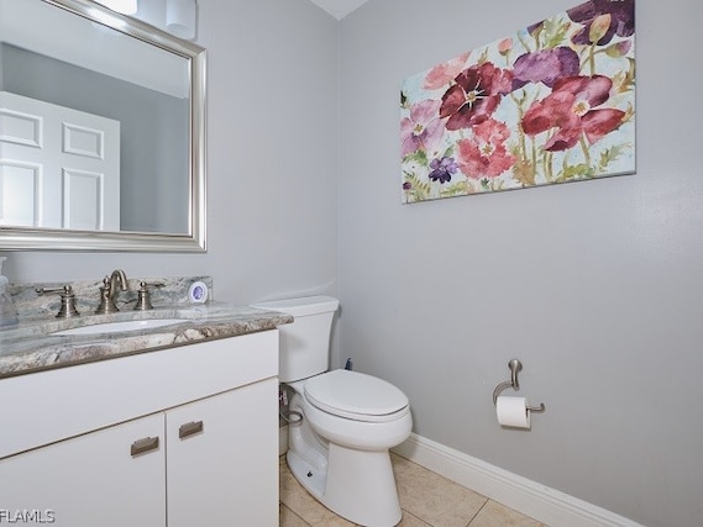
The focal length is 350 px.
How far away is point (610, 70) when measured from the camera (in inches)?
43.2

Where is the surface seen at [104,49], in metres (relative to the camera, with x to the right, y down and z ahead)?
(-0.87, -0.76, 1.27)

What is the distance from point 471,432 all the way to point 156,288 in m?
1.41

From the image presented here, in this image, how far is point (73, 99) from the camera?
3.96 feet

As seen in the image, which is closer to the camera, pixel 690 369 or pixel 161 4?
pixel 690 369

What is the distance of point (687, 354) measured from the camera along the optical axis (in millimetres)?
1010

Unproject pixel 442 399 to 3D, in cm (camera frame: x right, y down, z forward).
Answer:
(42, 62, 157)

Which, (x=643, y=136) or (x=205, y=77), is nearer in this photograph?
(x=643, y=136)

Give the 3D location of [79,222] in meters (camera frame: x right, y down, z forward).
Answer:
(-0.91, -0.14, 1.21)

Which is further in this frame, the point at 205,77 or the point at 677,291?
the point at 205,77

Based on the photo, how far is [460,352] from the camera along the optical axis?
1510 millimetres

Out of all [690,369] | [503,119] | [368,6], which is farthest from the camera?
[368,6]

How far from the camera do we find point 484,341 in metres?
1.43

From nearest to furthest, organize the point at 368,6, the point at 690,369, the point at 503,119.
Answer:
the point at 690,369, the point at 503,119, the point at 368,6

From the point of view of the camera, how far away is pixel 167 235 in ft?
4.54

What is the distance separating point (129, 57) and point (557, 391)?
2009 mm

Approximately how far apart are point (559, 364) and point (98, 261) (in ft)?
5.51

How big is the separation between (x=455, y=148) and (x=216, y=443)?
139 cm

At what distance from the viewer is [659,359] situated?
1.06 m

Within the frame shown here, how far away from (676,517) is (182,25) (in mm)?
2401

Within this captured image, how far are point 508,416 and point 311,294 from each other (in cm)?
109

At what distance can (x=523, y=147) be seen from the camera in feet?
4.25

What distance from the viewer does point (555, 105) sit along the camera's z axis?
121 centimetres
